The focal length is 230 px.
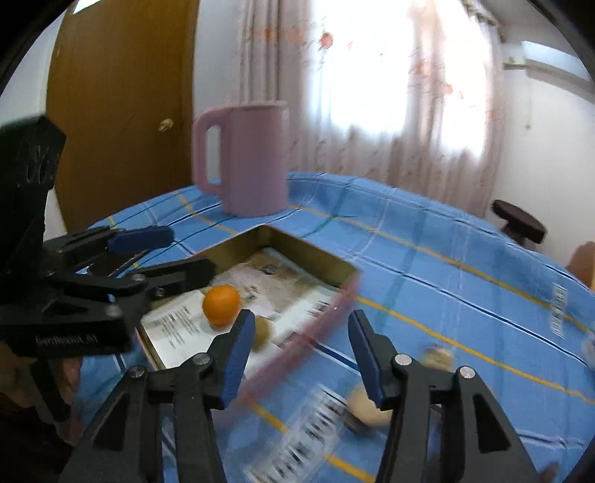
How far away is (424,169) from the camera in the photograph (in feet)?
4.139

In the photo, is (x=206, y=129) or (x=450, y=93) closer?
(x=206, y=129)

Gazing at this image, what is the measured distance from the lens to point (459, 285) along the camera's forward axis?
0.261 m

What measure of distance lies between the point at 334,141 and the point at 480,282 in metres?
0.980

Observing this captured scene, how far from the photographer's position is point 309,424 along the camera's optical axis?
0.134 metres

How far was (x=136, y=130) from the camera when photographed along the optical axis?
2.263ft

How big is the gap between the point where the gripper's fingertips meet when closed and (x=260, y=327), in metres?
0.077

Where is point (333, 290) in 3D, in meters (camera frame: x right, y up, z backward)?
(0.037, -0.039, -0.252)

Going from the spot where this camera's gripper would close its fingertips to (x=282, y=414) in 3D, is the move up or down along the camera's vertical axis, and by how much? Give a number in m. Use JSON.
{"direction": "down", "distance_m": 0.082}

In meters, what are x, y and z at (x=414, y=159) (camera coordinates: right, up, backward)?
(0.691, 0.578, -1.162)

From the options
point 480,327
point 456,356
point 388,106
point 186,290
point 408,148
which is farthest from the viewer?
point 408,148

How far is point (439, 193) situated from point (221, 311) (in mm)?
1758

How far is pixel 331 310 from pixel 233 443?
133 mm

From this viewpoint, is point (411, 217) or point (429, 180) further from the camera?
point (429, 180)

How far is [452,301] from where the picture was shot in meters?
0.238

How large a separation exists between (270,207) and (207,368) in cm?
37.5

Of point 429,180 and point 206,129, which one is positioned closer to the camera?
point 206,129

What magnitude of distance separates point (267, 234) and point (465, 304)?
279mm

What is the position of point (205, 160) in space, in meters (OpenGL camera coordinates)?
(-0.164, 0.165, -0.346)

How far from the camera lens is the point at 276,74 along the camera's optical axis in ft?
2.476

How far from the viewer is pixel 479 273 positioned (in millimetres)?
273

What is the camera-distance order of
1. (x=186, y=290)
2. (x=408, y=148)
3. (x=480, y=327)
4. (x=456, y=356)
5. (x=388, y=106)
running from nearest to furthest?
(x=186, y=290) < (x=456, y=356) < (x=480, y=327) < (x=388, y=106) < (x=408, y=148)

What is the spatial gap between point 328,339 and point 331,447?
0.101 meters

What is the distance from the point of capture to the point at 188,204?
42.6 cm

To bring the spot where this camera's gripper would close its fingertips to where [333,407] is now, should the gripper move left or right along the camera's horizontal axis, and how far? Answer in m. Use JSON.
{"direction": "right", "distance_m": 0.024}

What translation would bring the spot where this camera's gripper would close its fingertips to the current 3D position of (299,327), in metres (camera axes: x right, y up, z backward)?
(-0.001, -0.032, -0.082)

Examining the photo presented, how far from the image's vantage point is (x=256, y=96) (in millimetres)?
765
